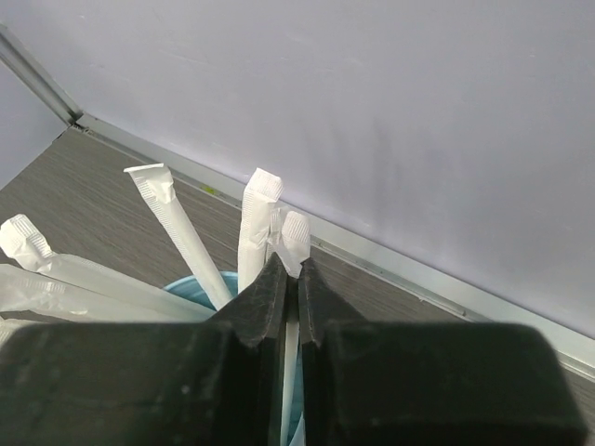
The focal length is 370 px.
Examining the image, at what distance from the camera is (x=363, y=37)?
18.8cm

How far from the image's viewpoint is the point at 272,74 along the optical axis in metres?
0.252

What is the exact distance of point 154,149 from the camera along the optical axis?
0.495 m

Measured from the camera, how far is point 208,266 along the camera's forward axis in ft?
0.583

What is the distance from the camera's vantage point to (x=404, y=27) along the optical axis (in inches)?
6.72

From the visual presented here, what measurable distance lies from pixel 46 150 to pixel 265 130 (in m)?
0.406

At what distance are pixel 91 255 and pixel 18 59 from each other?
12.89 inches

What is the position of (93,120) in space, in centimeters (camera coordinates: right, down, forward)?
(-32.8, -16.3, 57.6)

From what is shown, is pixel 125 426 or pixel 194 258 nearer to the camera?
pixel 125 426

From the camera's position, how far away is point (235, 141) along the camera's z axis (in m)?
0.367

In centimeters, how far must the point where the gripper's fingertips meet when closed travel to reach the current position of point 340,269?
19.3

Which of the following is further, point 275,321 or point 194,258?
point 194,258

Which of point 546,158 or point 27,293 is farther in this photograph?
point 546,158

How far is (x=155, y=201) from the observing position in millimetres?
157

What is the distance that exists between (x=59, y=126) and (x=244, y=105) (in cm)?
46.0

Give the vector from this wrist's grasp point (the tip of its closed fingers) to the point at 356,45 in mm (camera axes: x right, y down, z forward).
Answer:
(34, -113, 45)

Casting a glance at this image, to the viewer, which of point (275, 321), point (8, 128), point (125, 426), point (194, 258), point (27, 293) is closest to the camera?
point (125, 426)

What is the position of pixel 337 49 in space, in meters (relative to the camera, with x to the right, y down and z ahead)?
(0.022, -0.097, 0.203)

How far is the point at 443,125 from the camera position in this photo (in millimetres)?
204

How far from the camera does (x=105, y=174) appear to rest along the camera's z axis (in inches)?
18.80

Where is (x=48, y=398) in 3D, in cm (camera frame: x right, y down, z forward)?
(-2.1, 1.5, 3.0)

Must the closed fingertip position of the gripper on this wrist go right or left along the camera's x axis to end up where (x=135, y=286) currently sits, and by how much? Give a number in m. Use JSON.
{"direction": "left", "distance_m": 0.076}

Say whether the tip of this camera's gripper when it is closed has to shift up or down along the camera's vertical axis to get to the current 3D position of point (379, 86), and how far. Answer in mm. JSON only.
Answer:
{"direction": "up", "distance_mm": 96}

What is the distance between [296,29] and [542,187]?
0.539 feet

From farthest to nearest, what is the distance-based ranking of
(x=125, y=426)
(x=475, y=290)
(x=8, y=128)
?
(x=8, y=128) → (x=475, y=290) → (x=125, y=426)

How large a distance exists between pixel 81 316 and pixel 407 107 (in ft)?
0.646

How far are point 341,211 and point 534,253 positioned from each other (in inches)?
6.54
